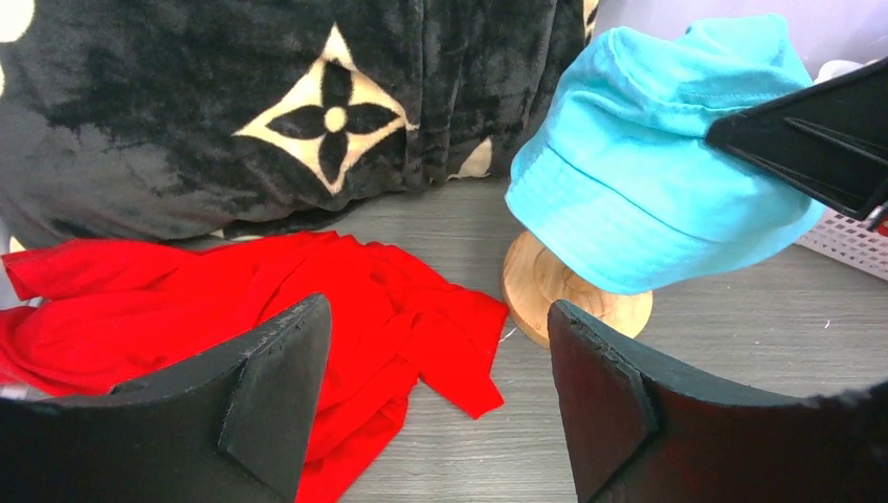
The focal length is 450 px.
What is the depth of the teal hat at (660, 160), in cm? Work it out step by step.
True size ≈ 13.9 cm
Opposite edges: (648, 36), (672, 283)
Apparent size = √((672 − 648)² + (283 − 36)²) = 248 px
Distance = focal length × true size / apparent size = 450 × 13.9 / 248 = 25.2 cm
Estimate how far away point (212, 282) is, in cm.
42.3
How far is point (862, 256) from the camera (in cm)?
48.3
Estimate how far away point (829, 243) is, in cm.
49.2
